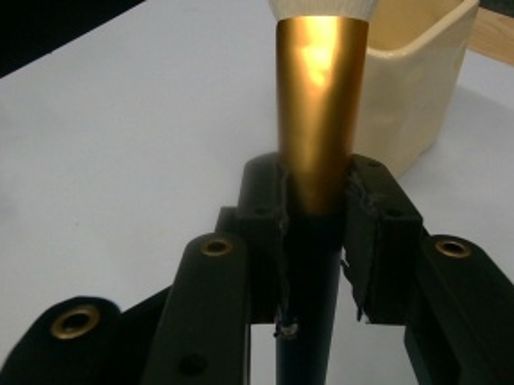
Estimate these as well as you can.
The arm sets a ruler down so it separates the gold ferrule located at x=319, y=40 from the cream square ceramic cup located at x=402, y=115. Which side of the ruler is the cream square ceramic cup located at x=402, y=115 on in the image, right or left?
right
When the gold ferrule located at x=319, y=40 is pulled away from the cream square ceramic cup located at x=402, y=115, which side of the gold ferrule located at x=319, y=40 goes last, right or left?
right
